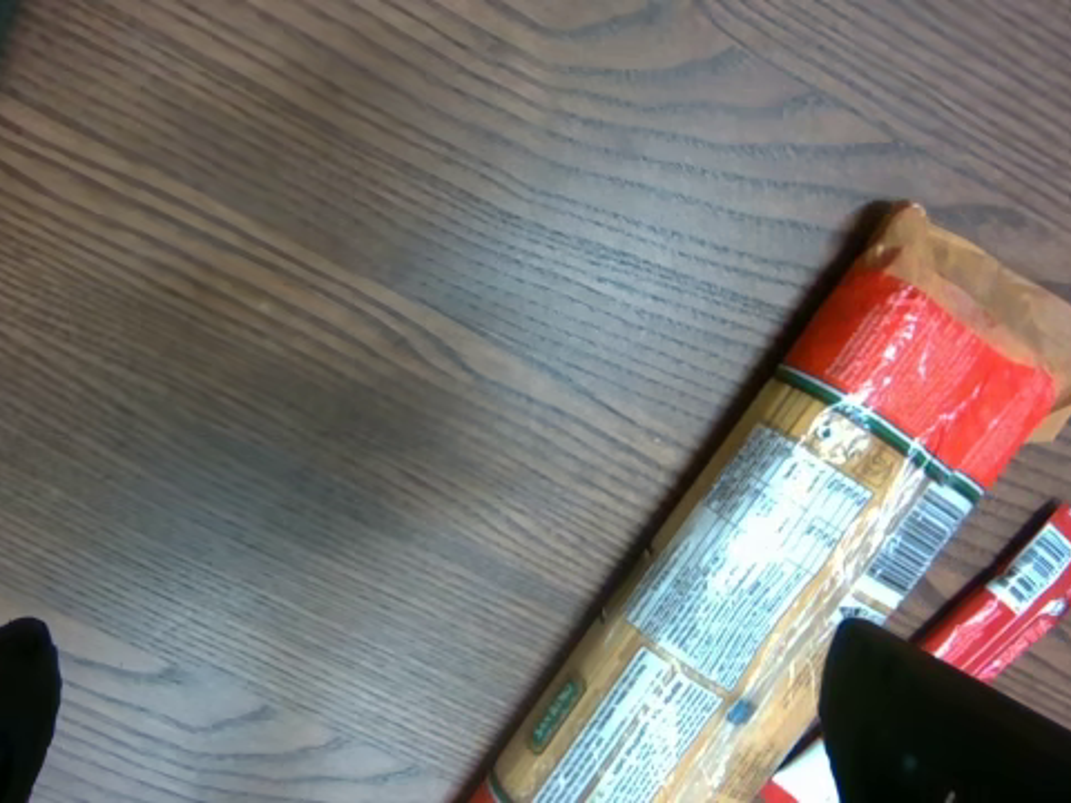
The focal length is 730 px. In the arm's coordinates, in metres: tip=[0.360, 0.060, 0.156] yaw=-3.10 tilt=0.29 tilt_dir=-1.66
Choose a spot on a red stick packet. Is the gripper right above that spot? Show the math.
Red stick packet: at (1067, 560)
Going straight down, the gripper lands at: (409, 422)
Offset right in the picture ~ 0.250 m
Offset up in the picture ~ -0.053 m
Picture right, in the arm's axes = (cos(yaw), sin(yaw)) = (cos(-3.10), sin(-3.10)) = (-0.999, -0.042)
Picture up, in the arm's axes = (-sin(yaw), cos(yaw)) = (0.042, -0.999)
Move = offset right * picture right + offset up * picture up = 0.250 * (-0.999, -0.042) + (-0.053) * (0.042, -0.999) = (-0.252, 0.042) m
Goal = tip + move = (0.360, 0.060) + (-0.252, 0.042) = (0.108, 0.102) m
Length of the move = sqrt((-0.252)**2 + 0.042**2) = 0.255 m
Lined up (within 0.02 m)? 0.255 >= 0.02, so no
